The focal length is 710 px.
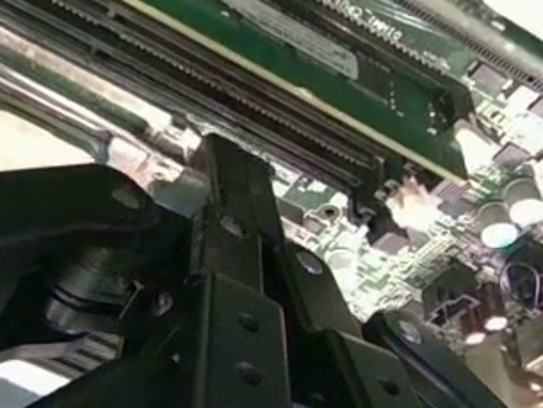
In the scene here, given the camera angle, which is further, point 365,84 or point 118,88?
point 118,88

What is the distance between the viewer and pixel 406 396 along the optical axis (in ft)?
0.316

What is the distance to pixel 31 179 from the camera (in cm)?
10.5

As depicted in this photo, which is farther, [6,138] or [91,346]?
[6,138]

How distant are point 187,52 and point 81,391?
9.5 centimetres

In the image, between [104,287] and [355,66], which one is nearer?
[104,287]

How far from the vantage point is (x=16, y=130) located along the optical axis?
0.168 metres

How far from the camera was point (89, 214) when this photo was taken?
0.105 metres

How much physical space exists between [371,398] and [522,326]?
133mm

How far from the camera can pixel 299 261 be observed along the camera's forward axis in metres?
0.129

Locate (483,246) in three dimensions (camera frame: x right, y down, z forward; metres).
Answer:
(0.055, 0.011, 0.194)

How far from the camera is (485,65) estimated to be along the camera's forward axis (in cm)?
15.7

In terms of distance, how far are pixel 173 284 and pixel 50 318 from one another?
0.021 metres

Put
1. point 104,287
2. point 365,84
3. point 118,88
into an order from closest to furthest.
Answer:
point 104,287 → point 365,84 → point 118,88

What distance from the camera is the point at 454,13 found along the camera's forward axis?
0.074 meters

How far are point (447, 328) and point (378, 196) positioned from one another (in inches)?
2.65

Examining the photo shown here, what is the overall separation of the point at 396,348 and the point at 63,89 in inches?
3.99

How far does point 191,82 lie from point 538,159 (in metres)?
0.083

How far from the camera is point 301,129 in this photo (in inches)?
6.59

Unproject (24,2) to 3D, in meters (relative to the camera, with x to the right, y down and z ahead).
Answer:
(-0.054, -0.044, 0.149)

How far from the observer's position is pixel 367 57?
0.149 meters

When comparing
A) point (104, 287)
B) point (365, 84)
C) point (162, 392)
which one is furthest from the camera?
point (365, 84)

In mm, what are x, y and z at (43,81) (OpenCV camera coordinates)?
(-56, -30, 167)
